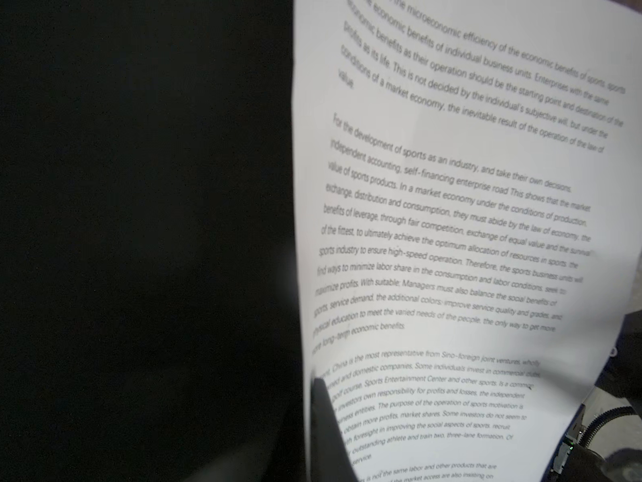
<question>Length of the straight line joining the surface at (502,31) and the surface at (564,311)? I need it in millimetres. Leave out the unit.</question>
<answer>129</answer>
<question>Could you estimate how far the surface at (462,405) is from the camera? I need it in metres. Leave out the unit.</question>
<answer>0.144</answer>
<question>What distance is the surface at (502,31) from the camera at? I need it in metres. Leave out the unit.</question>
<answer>0.105</answer>
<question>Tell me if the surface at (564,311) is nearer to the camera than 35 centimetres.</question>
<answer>yes</answer>
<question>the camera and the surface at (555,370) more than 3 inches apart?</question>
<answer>yes</answer>
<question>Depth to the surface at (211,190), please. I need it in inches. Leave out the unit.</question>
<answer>2.8</answer>
